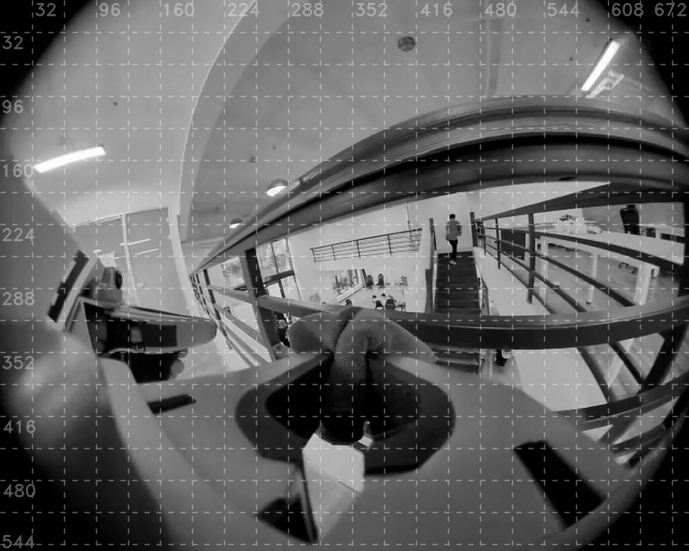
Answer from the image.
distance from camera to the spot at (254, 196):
5.63 metres
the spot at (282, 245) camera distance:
8.53 metres
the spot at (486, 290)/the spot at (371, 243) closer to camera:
the spot at (486, 290)
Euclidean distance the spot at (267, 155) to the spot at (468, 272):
6.80 metres
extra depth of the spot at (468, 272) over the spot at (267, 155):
0.81 metres
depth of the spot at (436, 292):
4.60 metres
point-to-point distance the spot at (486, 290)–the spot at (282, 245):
8.87 metres
